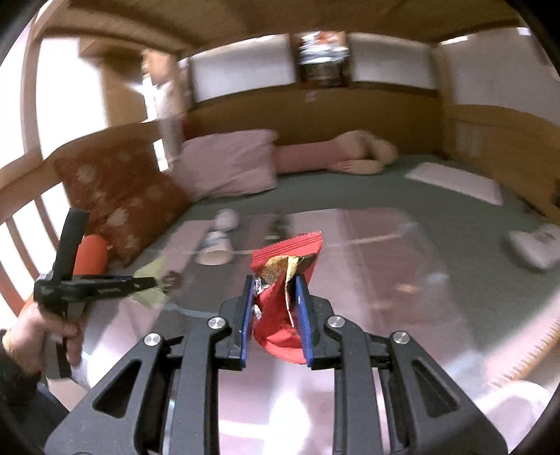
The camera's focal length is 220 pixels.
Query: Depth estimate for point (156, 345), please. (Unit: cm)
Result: 6.0
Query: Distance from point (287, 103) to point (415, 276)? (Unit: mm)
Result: 1278
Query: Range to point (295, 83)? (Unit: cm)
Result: 122.4
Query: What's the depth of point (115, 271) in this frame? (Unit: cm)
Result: 52.0
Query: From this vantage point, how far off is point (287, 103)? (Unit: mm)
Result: 1236
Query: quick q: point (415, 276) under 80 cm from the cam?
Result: Yes
